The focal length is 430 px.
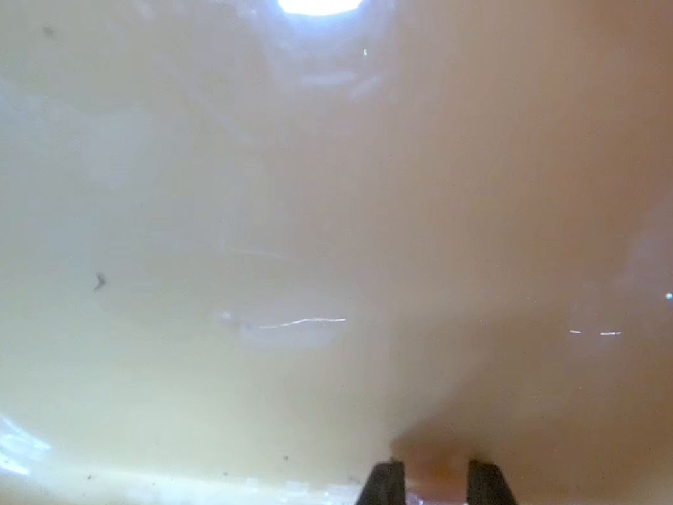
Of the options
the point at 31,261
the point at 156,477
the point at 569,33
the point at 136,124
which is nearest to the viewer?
the point at 569,33

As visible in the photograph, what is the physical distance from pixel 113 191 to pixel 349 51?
5.2 centimetres

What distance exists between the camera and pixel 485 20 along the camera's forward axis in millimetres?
59

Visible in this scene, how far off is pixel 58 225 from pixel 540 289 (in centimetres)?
9.7

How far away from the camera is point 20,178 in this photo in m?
0.096

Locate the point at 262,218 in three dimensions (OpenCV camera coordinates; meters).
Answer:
(-0.013, -0.006, 0.087)

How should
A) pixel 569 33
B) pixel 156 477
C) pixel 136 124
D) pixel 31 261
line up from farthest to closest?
pixel 156 477, pixel 31 261, pixel 136 124, pixel 569 33

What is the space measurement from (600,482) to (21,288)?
5.35 inches

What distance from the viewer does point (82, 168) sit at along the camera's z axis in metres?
0.090

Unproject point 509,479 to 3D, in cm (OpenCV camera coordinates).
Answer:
(4.1, 5.0, 9.6)

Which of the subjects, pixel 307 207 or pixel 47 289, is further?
pixel 47 289

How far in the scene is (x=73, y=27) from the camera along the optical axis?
0.077 m

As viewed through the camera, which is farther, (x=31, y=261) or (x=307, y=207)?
(x=31, y=261)

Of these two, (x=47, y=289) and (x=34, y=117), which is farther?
(x=47, y=289)

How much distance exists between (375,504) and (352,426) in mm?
25

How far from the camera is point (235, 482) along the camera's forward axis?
12.6 centimetres

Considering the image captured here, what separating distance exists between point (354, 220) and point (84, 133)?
0.048 metres

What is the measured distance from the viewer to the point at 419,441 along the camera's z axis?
0.331 ft

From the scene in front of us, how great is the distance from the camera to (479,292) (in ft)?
0.275

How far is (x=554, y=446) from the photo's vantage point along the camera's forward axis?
0.295 feet

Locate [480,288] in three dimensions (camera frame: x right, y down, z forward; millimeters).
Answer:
(30, 7, 83)

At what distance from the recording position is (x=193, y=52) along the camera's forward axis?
7.2 centimetres

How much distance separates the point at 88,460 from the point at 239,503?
0.044 metres
